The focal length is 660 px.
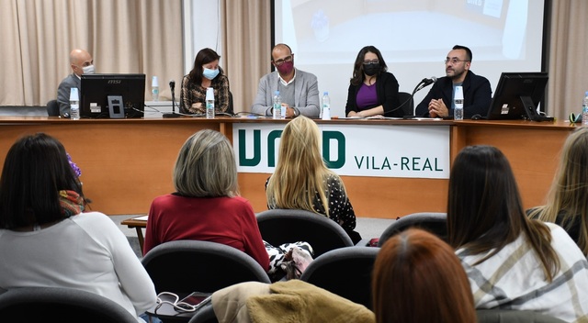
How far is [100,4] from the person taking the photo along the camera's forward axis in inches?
273

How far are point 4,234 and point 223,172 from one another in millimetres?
742

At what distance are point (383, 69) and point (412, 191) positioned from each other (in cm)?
131

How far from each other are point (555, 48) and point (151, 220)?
470 cm

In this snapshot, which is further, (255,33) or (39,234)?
(255,33)

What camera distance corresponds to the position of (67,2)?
6.88 meters

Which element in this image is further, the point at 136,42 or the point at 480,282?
the point at 136,42

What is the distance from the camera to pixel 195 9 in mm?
7074

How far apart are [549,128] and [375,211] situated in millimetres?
1366

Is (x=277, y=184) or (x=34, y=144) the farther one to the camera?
(x=277, y=184)

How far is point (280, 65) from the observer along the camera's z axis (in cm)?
556

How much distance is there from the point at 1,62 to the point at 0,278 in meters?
5.62

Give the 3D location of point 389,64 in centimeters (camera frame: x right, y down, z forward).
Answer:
(93, -95, 644)

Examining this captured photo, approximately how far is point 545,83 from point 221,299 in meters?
3.76

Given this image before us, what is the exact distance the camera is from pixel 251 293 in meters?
1.23

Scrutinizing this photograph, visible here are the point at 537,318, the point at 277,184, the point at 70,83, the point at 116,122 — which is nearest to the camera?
the point at 537,318

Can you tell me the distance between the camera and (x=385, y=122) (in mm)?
4594

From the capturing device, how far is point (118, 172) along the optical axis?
5.00 meters

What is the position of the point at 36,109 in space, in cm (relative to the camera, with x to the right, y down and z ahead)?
(-274, -55, 698)

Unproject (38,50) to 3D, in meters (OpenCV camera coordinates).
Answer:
(-2.66, -1.15, 6.84)

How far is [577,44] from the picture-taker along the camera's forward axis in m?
5.79

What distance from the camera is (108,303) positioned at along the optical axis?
1449mm

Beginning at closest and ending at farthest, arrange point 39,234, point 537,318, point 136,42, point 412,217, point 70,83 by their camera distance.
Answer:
point 537,318 → point 39,234 → point 412,217 → point 70,83 → point 136,42
